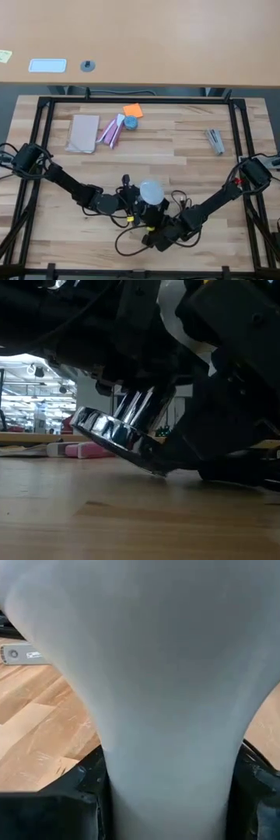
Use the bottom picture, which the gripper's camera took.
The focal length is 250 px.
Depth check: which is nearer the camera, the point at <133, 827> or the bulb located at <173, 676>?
bulb located at <173, 676>
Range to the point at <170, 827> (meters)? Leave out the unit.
0.068
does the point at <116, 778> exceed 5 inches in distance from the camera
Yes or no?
No.
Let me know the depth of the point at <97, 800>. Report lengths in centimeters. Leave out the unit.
6.2
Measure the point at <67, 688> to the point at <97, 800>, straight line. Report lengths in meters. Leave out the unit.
0.340
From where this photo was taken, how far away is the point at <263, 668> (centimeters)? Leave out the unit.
5.3
